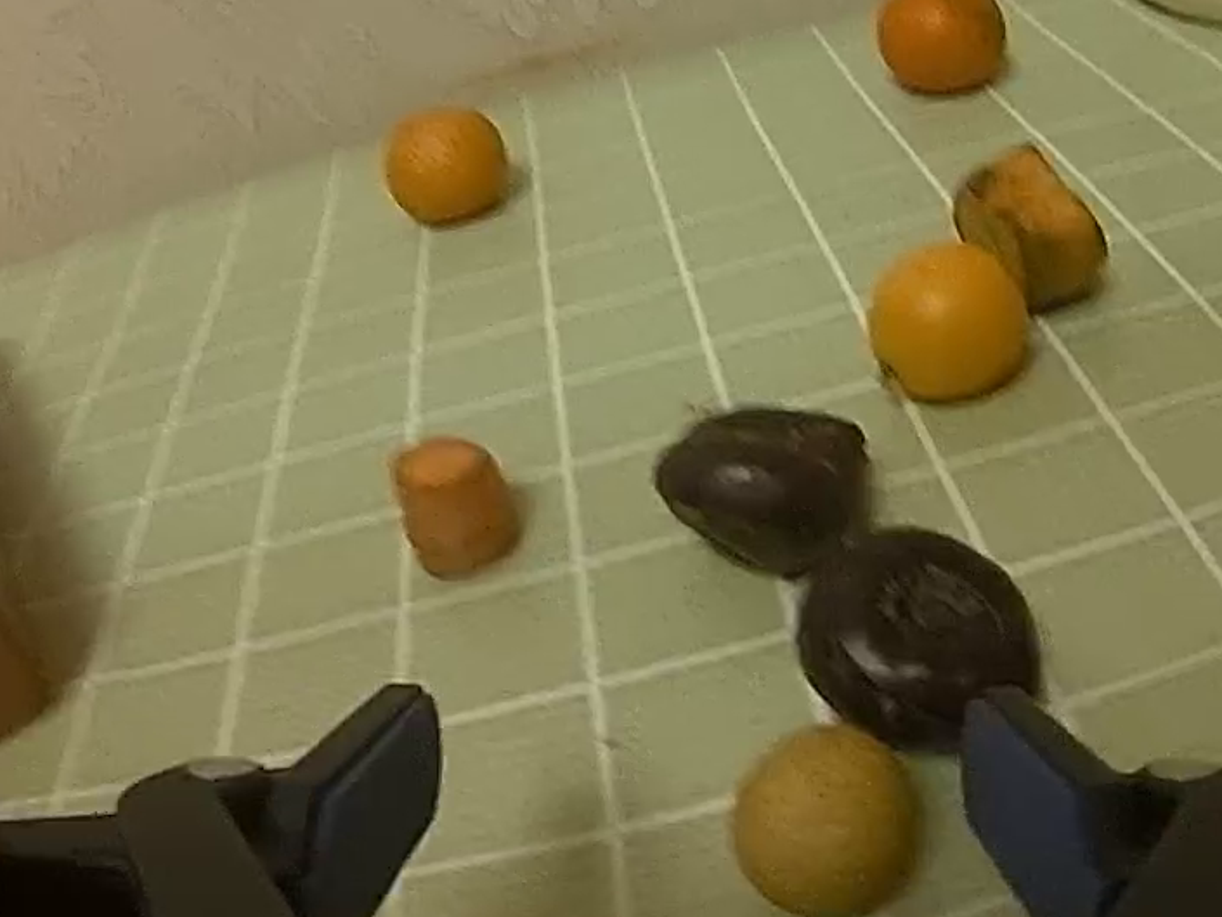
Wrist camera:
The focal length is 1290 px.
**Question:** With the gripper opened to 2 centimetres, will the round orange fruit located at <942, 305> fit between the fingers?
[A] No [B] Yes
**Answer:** A

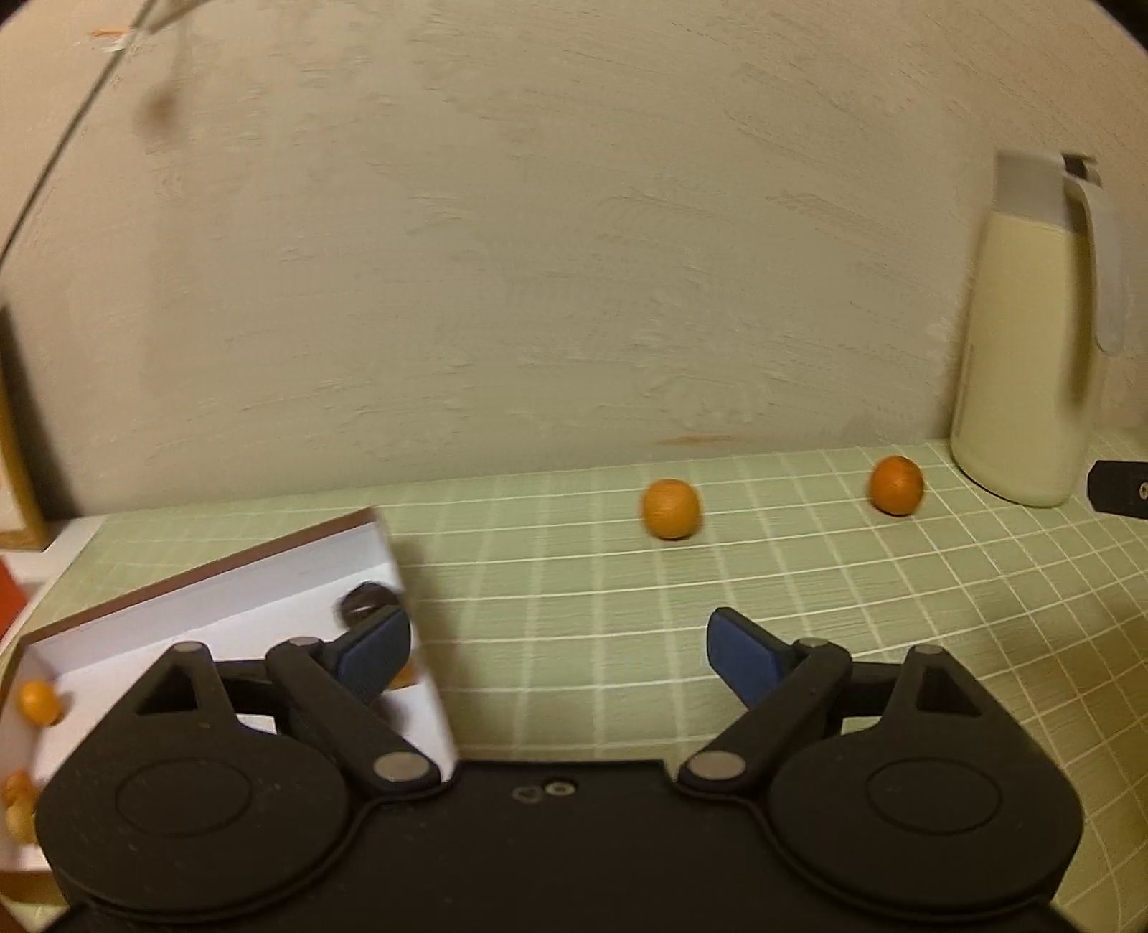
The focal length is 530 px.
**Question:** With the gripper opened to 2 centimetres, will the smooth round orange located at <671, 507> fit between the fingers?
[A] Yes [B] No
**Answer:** B

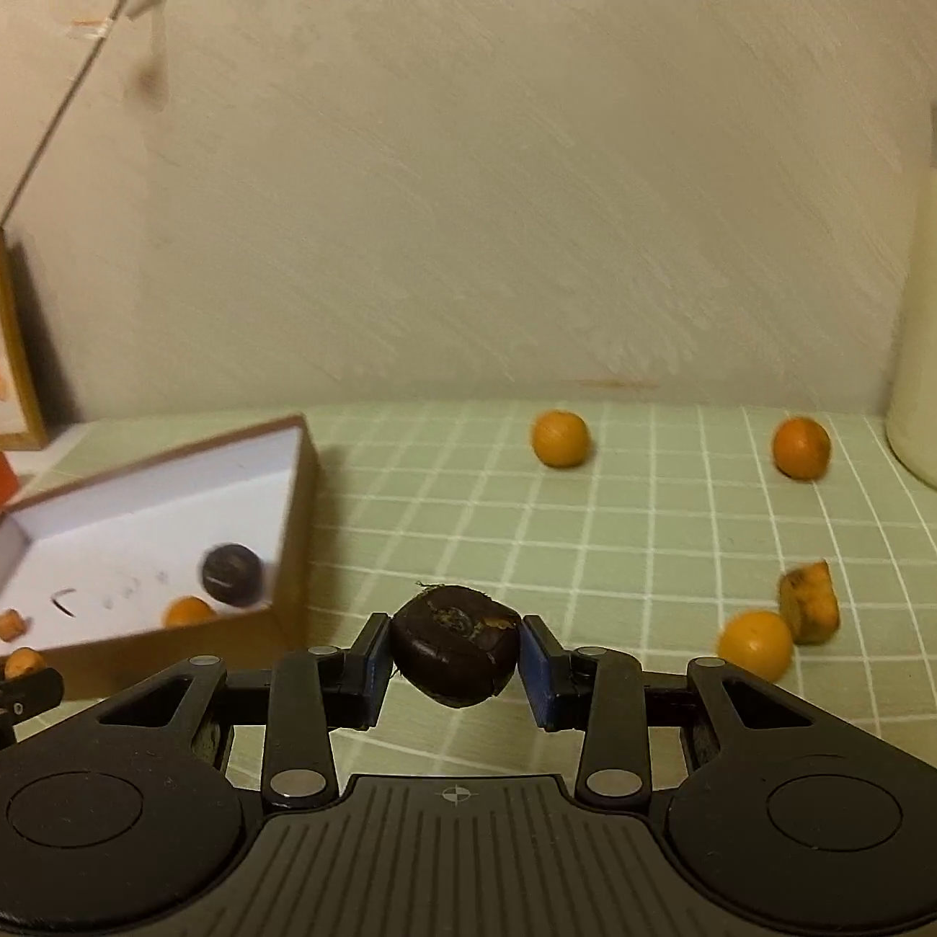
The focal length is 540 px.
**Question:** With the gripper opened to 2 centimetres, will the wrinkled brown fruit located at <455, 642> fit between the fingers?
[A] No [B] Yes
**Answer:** A

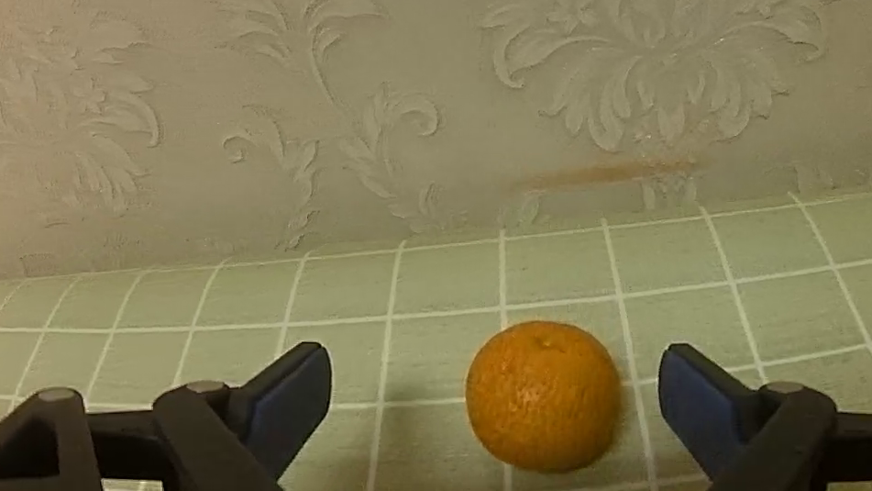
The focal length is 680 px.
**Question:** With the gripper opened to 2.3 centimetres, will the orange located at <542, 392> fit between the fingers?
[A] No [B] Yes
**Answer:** A

